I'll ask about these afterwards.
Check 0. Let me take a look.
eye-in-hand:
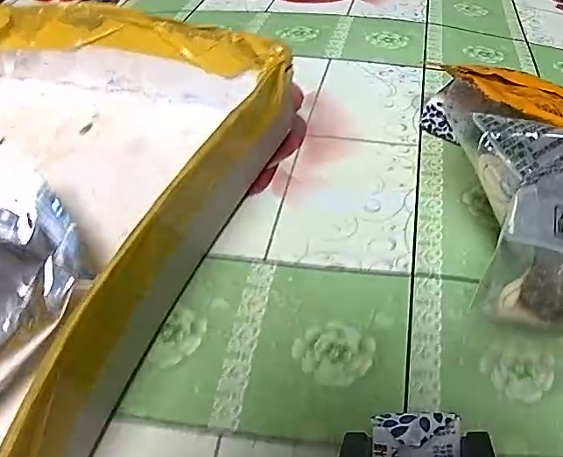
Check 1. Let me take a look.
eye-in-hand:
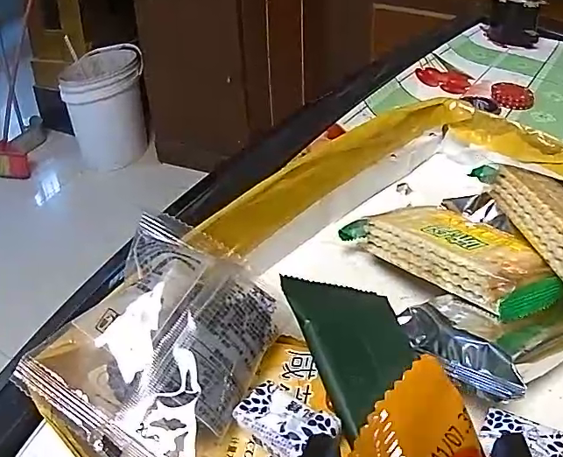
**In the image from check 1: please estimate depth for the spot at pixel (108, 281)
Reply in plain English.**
The distance from the camera to the spot at pixel (108, 281) comes out to 28.1 cm.

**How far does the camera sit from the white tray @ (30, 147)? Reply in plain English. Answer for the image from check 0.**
The depth of the white tray @ (30, 147) is 21.9 cm.

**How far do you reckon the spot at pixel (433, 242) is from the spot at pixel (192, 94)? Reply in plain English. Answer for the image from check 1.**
distance from the spot at pixel (433, 242) to the spot at pixel (192, 94) is roughly 152.5 cm

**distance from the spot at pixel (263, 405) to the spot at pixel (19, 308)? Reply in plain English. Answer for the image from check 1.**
The spot at pixel (263, 405) and the spot at pixel (19, 308) sit about 144.7 cm from each other.

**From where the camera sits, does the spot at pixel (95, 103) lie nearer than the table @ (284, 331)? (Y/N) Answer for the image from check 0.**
N

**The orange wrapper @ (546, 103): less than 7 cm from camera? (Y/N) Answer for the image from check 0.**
N

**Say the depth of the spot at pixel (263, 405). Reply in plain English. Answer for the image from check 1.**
The camera sees the spot at pixel (263, 405) at a depth of 17.7 cm.

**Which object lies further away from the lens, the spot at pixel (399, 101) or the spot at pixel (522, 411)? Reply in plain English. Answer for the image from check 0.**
When the spot at pixel (399, 101) and the spot at pixel (522, 411) are compared by camera distance, the farther is the spot at pixel (399, 101).

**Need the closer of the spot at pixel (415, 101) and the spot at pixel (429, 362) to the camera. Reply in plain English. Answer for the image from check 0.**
In the depth comparison of the spot at pixel (415, 101) and the spot at pixel (429, 362), the closer one is the spot at pixel (429, 362).

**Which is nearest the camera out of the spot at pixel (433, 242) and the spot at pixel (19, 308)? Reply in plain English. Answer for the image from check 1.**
Of the spot at pixel (433, 242) and the spot at pixel (19, 308), the one in front from the camera's view is the spot at pixel (433, 242).

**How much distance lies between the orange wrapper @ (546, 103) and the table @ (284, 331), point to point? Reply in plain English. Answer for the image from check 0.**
The Euclidean distance from the orange wrapper @ (546, 103) to the table @ (284, 331) measures 11.4 cm.

